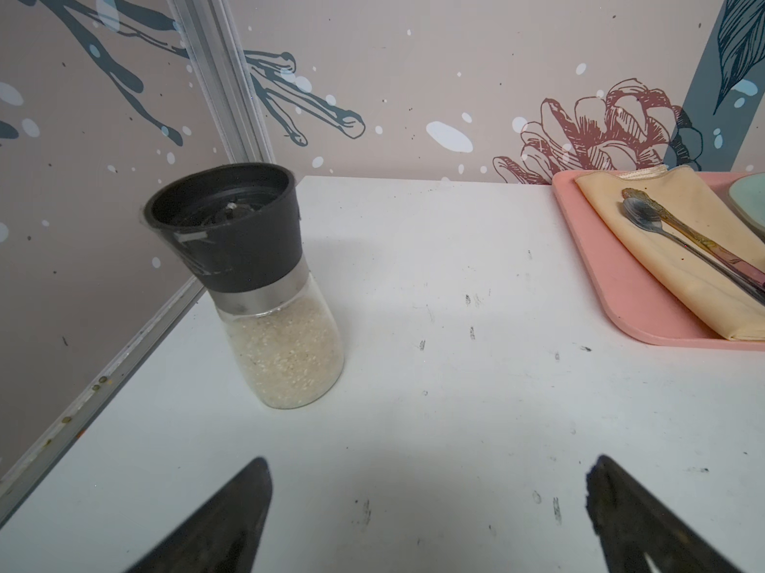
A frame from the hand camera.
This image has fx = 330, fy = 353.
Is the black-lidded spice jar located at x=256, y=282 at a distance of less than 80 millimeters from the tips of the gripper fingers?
no
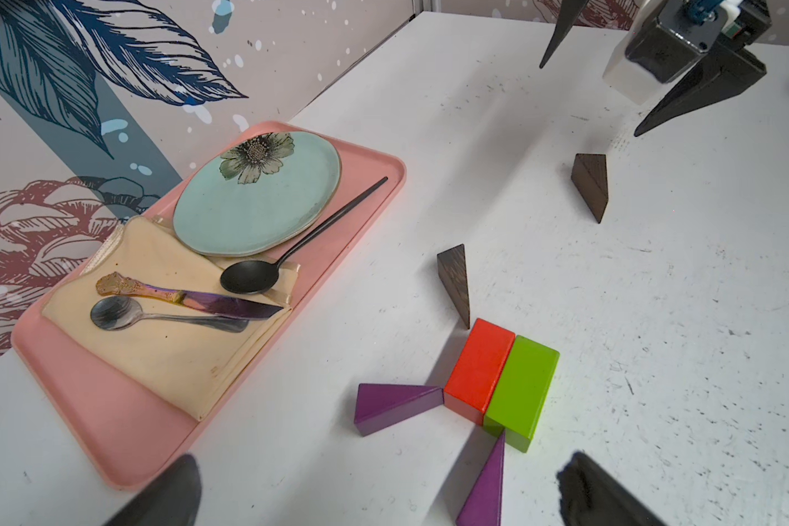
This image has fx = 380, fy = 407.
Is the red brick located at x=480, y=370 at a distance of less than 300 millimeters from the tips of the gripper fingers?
yes
